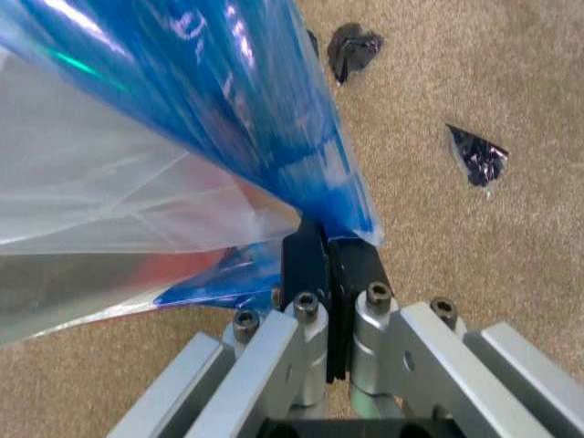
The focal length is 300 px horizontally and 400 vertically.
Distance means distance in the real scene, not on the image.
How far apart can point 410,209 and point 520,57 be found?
0.172 meters

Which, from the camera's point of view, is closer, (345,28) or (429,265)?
(429,265)

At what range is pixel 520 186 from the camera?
0.944ft

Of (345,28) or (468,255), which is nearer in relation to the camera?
(468,255)

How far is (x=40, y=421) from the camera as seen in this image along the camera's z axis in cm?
30.7

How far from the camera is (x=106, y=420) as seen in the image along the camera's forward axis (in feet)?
0.982

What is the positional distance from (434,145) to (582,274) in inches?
6.12

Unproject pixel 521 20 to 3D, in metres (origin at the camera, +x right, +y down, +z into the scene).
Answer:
(0.250, -0.162, 0.314)

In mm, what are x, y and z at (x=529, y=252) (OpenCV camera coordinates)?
(227, 22, 277)

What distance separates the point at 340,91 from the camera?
33.0 centimetres

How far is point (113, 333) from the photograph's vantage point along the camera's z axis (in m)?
0.313

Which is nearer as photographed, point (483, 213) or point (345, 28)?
point (483, 213)

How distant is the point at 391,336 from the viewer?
8.7cm

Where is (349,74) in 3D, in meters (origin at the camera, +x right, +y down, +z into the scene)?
(0.068, -0.124, 0.331)

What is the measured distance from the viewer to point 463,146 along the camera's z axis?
30.1 cm

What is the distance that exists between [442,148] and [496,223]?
0.247ft

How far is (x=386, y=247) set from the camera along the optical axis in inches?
11.63

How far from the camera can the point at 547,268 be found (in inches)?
10.71

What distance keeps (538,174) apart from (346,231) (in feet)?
0.909

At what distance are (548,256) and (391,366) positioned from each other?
283 millimetres

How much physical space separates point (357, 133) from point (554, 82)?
0.202m
